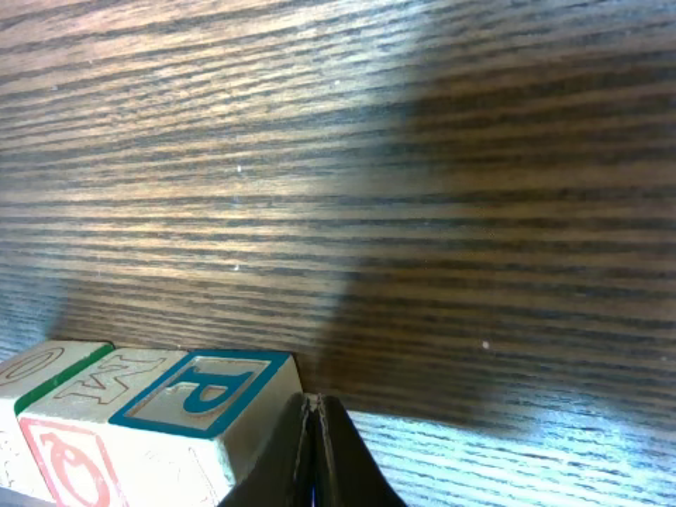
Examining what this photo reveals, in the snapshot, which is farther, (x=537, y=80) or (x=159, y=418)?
(x=159, y=418)

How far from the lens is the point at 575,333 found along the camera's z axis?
79 mm

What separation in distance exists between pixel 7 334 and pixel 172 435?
4.04 inches

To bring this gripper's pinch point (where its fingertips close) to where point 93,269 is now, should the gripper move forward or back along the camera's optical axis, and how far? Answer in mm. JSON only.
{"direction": "forward", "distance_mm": 24}

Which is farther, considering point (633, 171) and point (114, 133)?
point (114, 133)

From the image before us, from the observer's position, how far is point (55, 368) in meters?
0.11

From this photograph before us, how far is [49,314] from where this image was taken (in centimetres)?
13.3

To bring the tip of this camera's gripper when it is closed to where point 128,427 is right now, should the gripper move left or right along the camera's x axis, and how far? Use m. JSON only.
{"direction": "left", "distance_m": 0.036}

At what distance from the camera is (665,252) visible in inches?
2.75

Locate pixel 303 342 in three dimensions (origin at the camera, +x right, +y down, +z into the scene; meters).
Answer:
(-0.008, 0.020, 0.101)

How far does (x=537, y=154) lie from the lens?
7.1 centimetres

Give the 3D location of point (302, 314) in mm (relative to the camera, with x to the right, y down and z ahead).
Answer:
(-8, 13, 98)

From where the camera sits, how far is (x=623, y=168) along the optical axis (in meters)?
0.07

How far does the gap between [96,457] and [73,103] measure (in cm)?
7.9

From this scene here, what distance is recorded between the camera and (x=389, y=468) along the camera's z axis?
0.341ft

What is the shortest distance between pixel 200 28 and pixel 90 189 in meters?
0.05

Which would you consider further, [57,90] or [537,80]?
[57,90]

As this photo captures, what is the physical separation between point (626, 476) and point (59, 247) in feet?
0.46

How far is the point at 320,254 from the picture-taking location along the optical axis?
9.1cm

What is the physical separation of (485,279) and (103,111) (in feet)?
0.29

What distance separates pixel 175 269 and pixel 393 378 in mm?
56

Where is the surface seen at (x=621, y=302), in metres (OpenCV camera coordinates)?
(0.045, 0.008, 0.074)

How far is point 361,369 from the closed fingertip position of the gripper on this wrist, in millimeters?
15

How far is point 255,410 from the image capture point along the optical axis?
0.09 m

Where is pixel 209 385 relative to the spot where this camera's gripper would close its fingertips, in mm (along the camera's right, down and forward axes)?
(-22, -6, 3)
